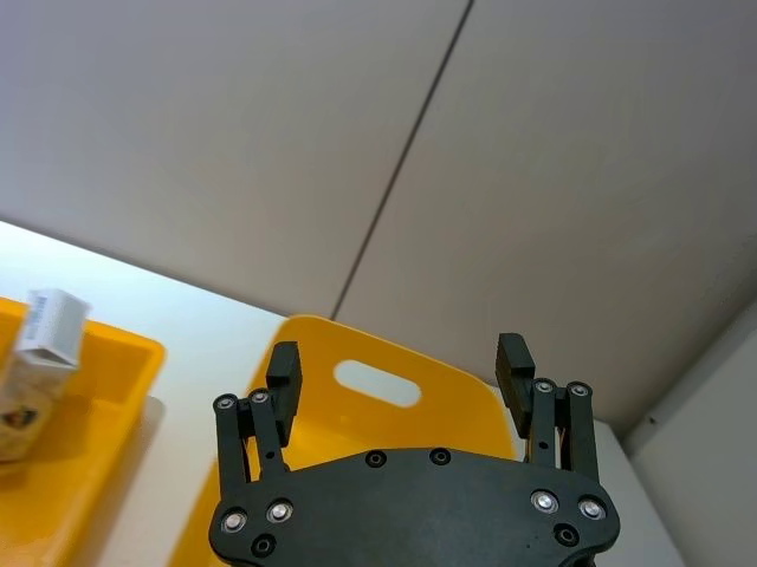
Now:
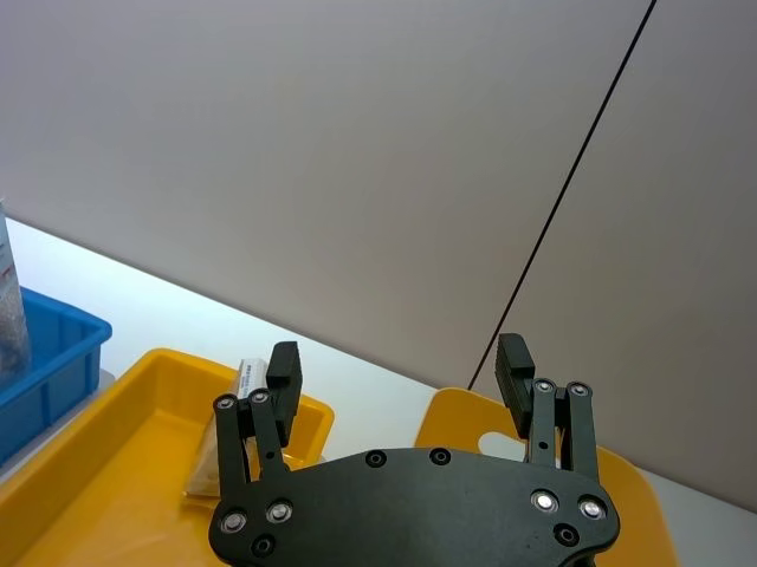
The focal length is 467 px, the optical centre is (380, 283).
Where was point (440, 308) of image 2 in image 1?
[300, 232]
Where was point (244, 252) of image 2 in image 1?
[55, 161]
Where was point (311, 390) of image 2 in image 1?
[149, 324]
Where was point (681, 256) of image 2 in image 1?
[539, 178]
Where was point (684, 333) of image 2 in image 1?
[538, 256]
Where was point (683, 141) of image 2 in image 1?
[546, 53]
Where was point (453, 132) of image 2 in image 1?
[308, 22]
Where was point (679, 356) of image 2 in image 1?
[532, 278]
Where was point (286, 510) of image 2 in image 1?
on the gripper
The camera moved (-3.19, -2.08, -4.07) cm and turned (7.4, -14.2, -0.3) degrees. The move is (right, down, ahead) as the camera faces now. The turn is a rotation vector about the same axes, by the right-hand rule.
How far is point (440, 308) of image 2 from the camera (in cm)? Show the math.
Same point in image 1: (300, 232)
Lens distortion: small
With the camera's turn undone = (300, 232) rotated by (-7.4, 14.2, 0.3) degrees = (417, 293)
Shift in x = 417 - 440 = -23 px
Pixels from centre = 417 - 380 = 37 px
Depth = (focal length · move right - pixels from centre · move ahead) / shift = (467 · (-3.19) - 37 · (-4.07)) / (-23) = (-1489.73 - (-150.59)) / (-23) = -1339.14 / (-23) = 58.2 cm
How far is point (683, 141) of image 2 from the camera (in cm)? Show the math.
Same point in image 1: (546, 53)
Lens distortion: small
With the camera's turn undone = (546, 53) rotated by (-7.4, 14.2, 0.3) degrees = (679, 101)
Shift in y = 101 - 141 = -40 px
Pixels from centre = 101 - 283 = -182 px
Depth = (focal length · move down - pixels from centre · move ahead) / shift = (467 · (-2.08) - (-182) · (-4.07)) / (-40) = (-971.36 - 740.74) / (-40) = -1712.1 / (-40) = 42.8 cm
